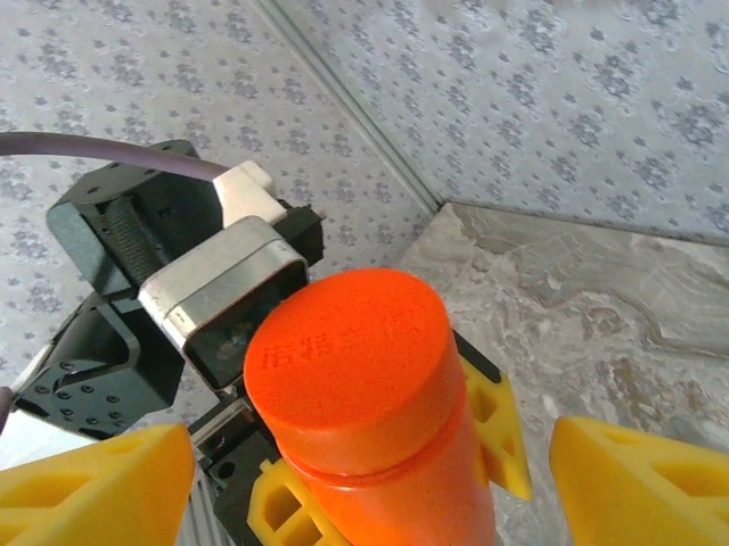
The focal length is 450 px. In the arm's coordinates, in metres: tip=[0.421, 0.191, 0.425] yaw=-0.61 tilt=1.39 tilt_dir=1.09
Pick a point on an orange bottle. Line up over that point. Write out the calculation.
Orange bottle: at (353, 374)
Spot straight below the gripper: (371, 441)
Offset right in the picture ≈ 0.004 m
Offset up in the picture ≈ 0.008 m
Picture right, in the arm's axes = (cos(yaw), sin(yaw)) = (cos(-0.61), sin(-0.61)) = (0.820, -0.573)
Picture up, in the arm's axes = (-sin(yaw), cos(yaw)) = (0.573, 0.820)
Move = offset right * picture right + offset up * picture up = 0.004 * (0.820, -0.573) + 0.008 * (0.573, 0.820) = (0.008, 0.004) m
New position = tip + move = (0.421, 0.191) + (0.008, 0.004) = (0.429, 0.195) m
Distance to move = sqrt(0.008^2 + 0.004^2) = 0.009 m
Lined up to begin with (within 0.02 m)? 0.009 < 0.02, so yes
